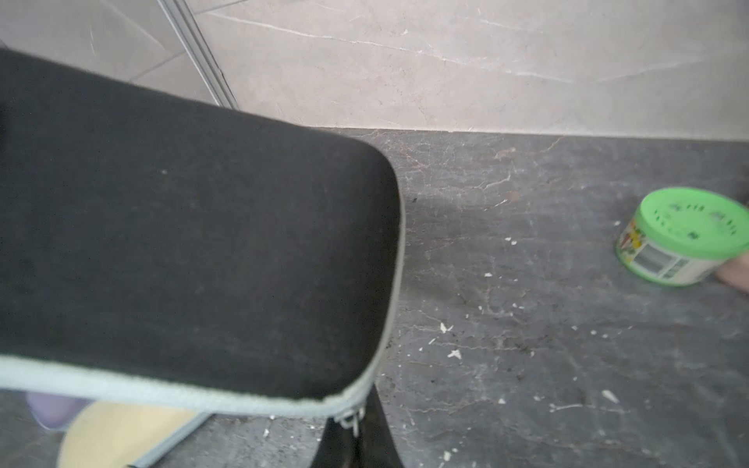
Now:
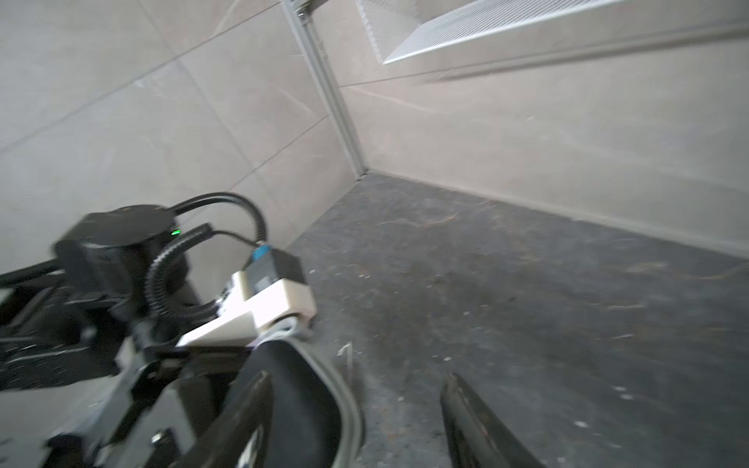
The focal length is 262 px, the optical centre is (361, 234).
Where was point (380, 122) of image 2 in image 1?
[253, 58]
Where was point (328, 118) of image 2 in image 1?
[185, 56]
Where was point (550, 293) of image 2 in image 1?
[444, 188]
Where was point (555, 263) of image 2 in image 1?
[443, 165]
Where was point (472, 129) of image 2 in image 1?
[354, 52]
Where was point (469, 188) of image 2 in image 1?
[359, 125]
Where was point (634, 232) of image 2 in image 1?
[491, 133]
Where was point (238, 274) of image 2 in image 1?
moved
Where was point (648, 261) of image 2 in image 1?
[505, 149]
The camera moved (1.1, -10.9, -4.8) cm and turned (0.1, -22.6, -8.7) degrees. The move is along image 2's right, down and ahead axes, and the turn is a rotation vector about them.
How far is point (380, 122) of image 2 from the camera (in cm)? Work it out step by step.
Same point in image 1: (253, 58)
Lens distortion: small, but non-square pixels can throw off triangulation
Depth by eye ≈ 65.4 cm
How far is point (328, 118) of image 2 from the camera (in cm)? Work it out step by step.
Same point in image 1: (185, 56)
Lens distortion: small, but non-square pixels can throw off triangulation
Depth by eye ≈ 74.5 cm
